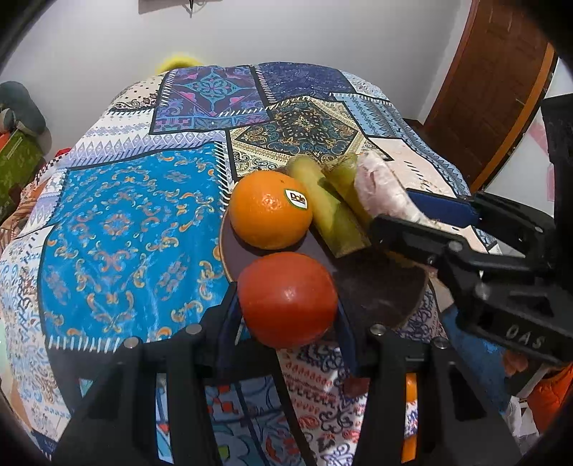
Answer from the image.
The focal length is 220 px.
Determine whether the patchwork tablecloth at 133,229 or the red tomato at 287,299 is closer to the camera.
Pretty sure it's the red tomato.

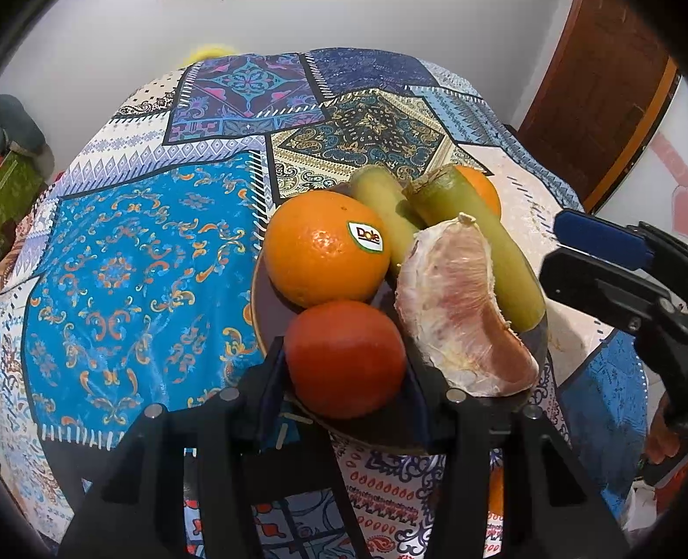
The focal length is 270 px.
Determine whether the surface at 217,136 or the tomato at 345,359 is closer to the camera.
Pretty sure it's the tomato at 345,359.

